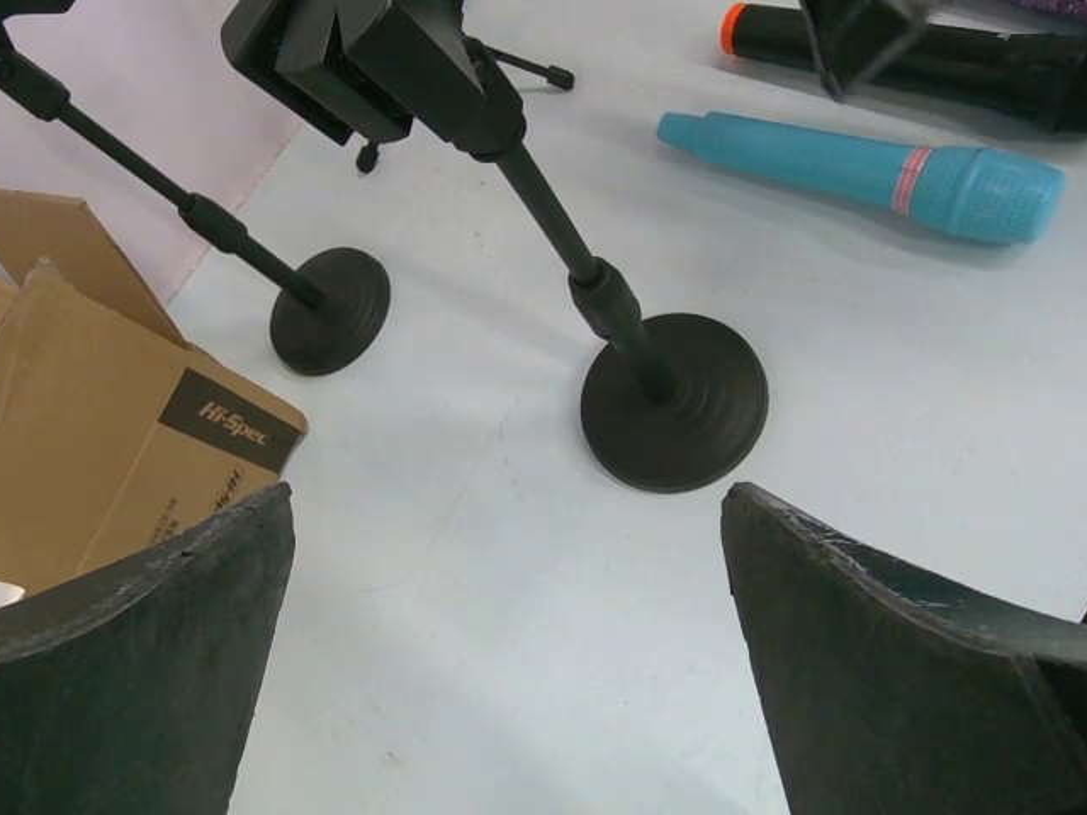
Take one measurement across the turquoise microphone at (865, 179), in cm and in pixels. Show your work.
Physical size ≈ 20.1 cm
Edge pixels: (695, 156), (1057, 206)
Size in the image = sqrt((1057 - 695)^2 + (206 - 156)^2) = 365 px
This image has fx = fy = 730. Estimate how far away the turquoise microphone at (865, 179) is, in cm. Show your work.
Distance from the camera = focal length * physical size / size in the image = 730 * 20.1 / 365 = 40.2 cm
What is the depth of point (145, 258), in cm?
68.6
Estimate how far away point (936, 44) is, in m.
0.409
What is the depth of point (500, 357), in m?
0.503
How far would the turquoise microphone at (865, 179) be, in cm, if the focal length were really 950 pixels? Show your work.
Distance from the camera = focal length * physical size / size in the image = 950 * 20.1 / 365 = 52.3 cm
